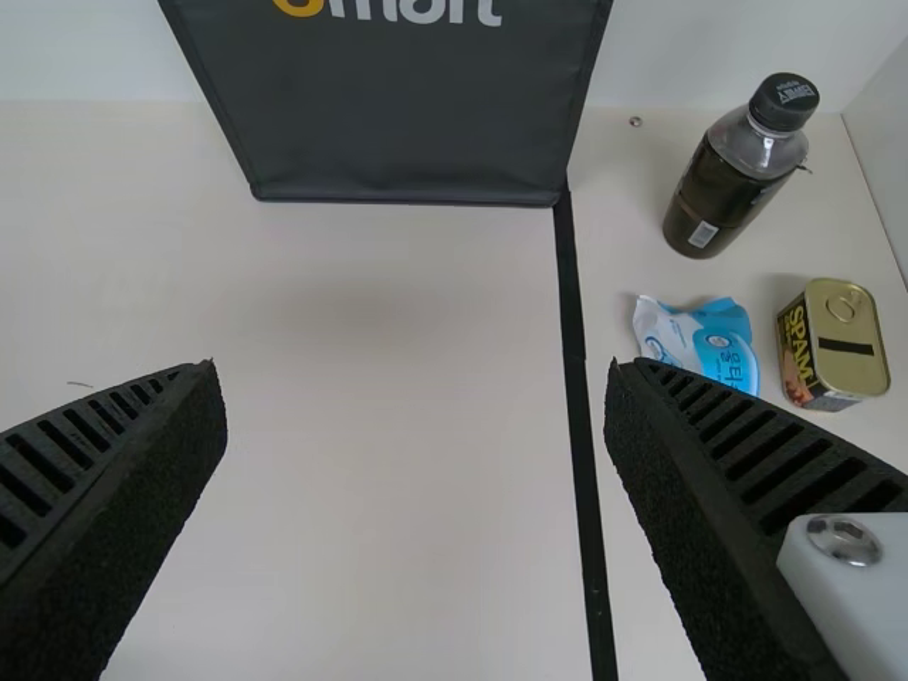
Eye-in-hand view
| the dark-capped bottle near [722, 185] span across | 7 cm. |
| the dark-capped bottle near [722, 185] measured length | 17 cm. |
